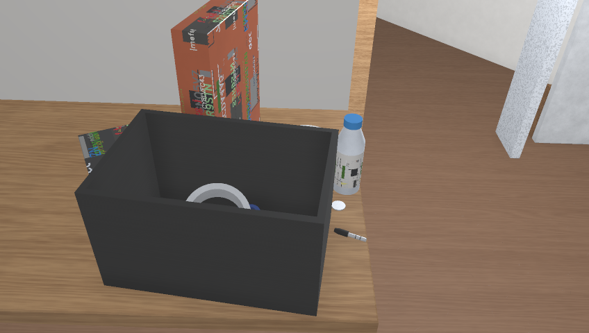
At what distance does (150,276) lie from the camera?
2.166 feet

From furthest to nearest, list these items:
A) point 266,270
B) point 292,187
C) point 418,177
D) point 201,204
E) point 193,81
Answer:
point 418,177 > point 292,187 > point 193,81 > point 266,270 > point 201,204

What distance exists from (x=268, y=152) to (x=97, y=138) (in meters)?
0.267

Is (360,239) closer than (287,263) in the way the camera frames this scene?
No

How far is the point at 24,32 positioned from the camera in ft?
3.678

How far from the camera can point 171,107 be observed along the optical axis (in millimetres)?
1082

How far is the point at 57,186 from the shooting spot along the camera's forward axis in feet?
2.809

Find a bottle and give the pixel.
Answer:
[349, 155]

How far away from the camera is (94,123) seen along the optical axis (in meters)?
1.021

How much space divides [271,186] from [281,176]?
2.7 cm

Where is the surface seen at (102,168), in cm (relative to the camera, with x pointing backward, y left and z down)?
(-62.8, 24.6, 0.3)

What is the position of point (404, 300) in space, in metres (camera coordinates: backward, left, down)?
(-1.762, -0.395, 0.480)

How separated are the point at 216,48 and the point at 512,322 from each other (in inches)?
58.79

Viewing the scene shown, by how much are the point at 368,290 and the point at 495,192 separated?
1769 millimetres

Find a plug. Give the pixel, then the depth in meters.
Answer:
(348,234), 0.771 meters

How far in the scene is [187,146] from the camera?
30.01 inches

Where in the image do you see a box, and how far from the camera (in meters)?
(219, 60), 0.731 meters

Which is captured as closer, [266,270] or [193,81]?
[266,270]

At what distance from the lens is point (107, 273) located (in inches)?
26.44

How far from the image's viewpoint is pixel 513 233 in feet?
6.718
